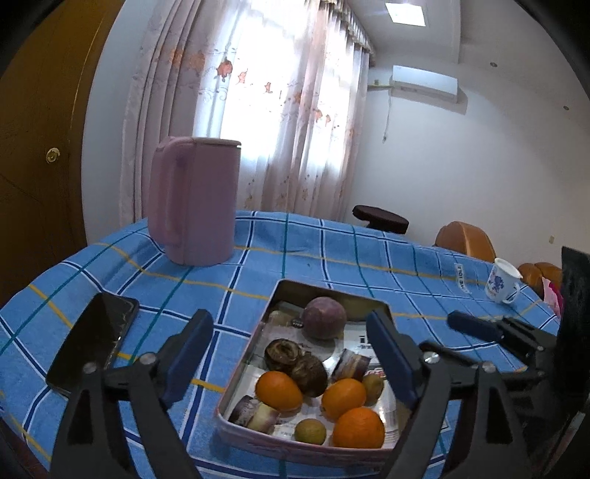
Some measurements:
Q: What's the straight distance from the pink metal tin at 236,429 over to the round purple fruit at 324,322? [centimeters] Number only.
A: 14.9
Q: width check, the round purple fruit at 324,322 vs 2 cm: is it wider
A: Yes
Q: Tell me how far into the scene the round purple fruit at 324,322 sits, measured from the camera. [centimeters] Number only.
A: 23.2
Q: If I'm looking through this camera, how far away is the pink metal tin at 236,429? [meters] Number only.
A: 0.106
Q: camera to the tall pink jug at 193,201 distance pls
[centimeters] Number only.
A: 32.2
